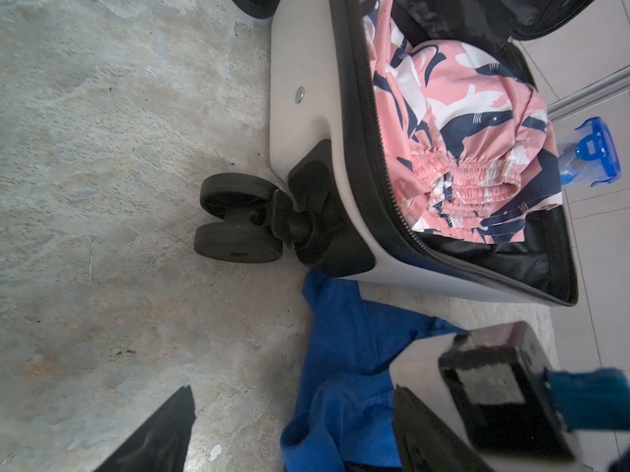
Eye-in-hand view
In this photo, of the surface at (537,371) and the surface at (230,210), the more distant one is the surface at (230,210).
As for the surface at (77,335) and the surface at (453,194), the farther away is the surface at (453,194).
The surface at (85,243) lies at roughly 14.4cm from the camera.
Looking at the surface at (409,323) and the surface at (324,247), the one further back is the surface at (409,323).
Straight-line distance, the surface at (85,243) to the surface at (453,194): 34.1cm.
